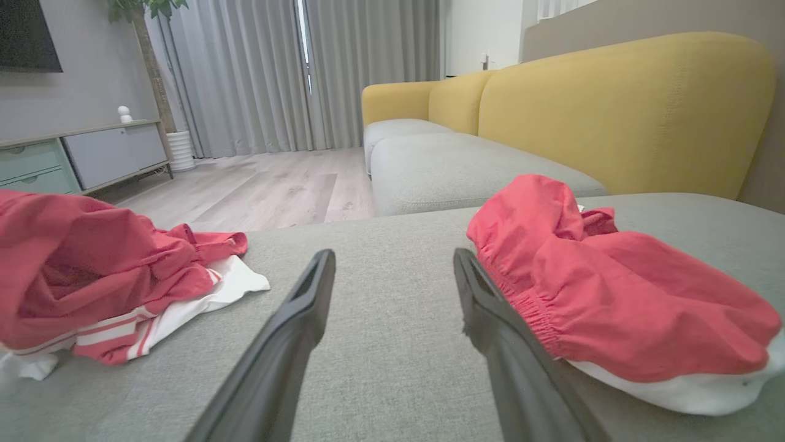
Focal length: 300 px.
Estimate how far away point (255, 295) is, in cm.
30.1
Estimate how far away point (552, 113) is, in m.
1.004
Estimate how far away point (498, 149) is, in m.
1.073
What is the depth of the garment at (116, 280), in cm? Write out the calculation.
Real size ≈ 13.1 cm
Edges: (107, 363), (124, 209)
Apparent size = √((124 − 107)² + (363 − 209)²) = 155 px
Depth = focal length × real size / apparent size = 300 × 13.1 / 155 = 25.4 cm
